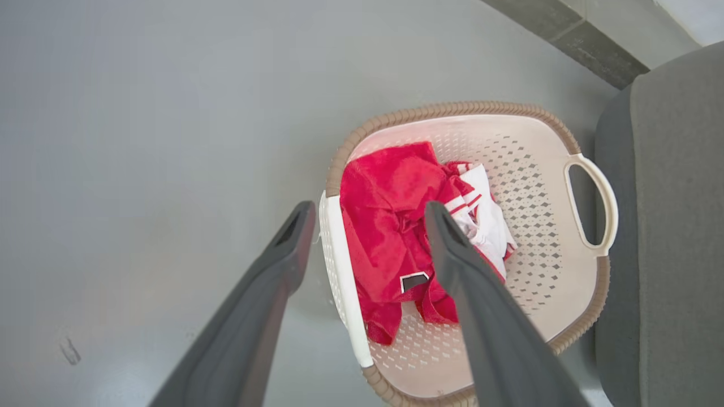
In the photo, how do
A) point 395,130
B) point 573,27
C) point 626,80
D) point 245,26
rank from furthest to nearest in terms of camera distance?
point 626,80
point 573,27
point 245,26
point 395,130

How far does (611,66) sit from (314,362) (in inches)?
31.20

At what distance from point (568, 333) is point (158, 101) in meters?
0.47

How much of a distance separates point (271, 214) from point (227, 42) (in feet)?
0.67

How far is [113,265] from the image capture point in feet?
0.81

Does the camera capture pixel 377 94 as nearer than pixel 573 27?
Yes

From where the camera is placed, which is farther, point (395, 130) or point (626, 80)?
point (626, 80)

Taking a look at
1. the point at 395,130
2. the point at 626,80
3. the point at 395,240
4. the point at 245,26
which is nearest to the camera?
the point at 395,130

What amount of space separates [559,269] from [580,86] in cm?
48.2

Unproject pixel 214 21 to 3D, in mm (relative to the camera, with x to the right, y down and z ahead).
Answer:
(-166, -197, 307)

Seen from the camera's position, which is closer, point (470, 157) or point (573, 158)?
point (573, 158)

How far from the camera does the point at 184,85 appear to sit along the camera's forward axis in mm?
288

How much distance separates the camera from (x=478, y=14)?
47.4 centimetres

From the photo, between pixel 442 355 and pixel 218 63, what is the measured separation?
375 millimetres

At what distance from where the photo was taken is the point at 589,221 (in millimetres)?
435

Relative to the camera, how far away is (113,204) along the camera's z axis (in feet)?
0.83

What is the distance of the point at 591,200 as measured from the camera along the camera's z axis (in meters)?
0.44

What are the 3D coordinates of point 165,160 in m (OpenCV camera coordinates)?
(-0.194, -0.034, 0.273)

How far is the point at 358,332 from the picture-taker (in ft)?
0.53

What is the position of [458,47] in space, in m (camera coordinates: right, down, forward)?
(0.160, -0.239, 0.444)

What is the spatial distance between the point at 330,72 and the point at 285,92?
65 mm

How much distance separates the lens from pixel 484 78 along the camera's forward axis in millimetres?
455

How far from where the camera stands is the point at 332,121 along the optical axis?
344 millimetres
